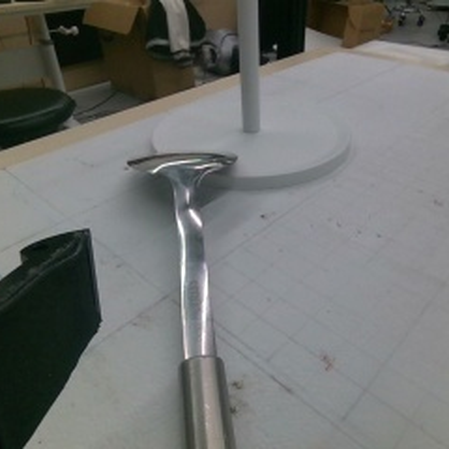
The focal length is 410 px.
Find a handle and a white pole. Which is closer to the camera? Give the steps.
Handle: at (208, 414), depth ~ 18.5 cm
White pole: at (251, 103), depth ~ 41.2 cm
Compare the depths: 18.5 < 41.2
Closer: handle
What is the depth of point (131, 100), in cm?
242.9
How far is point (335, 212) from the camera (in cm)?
32.6
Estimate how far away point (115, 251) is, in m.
0.29
